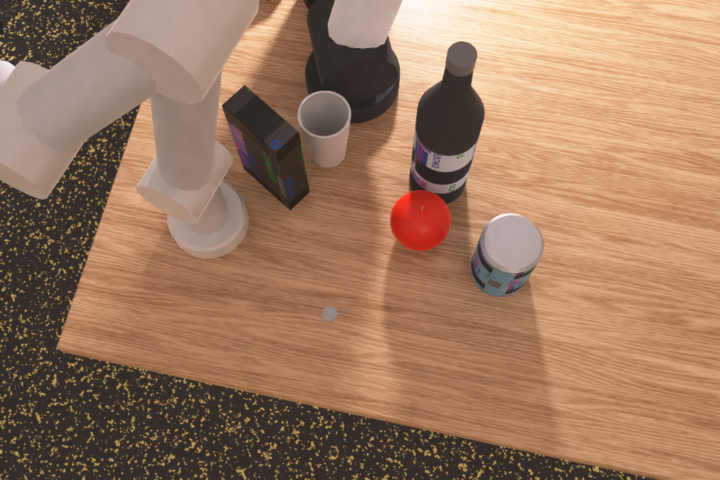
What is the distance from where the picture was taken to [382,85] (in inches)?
40.77

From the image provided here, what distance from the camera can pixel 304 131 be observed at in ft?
3.208

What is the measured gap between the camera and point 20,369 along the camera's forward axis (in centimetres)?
180.7

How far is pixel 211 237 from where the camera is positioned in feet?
3.300

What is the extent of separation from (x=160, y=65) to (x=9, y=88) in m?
0.163

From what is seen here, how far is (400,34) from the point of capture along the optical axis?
1145 mm

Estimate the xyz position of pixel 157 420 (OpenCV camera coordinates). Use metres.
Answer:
(-0.450, 0.401, 1.765)

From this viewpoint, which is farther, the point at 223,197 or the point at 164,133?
the point at 223,197

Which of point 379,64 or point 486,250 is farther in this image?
point 379,64

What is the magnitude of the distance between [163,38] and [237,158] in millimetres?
558

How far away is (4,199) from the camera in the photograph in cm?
195.0

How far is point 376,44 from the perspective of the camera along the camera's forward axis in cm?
97.6

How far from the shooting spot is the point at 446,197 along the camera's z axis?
103.3cm

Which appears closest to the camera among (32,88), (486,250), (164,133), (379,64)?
(32,88)

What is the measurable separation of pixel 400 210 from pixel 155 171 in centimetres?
30.0

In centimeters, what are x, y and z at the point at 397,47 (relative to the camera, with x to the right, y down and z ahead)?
(5.3, -27.6, 113.8)

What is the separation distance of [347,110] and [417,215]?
158 mm

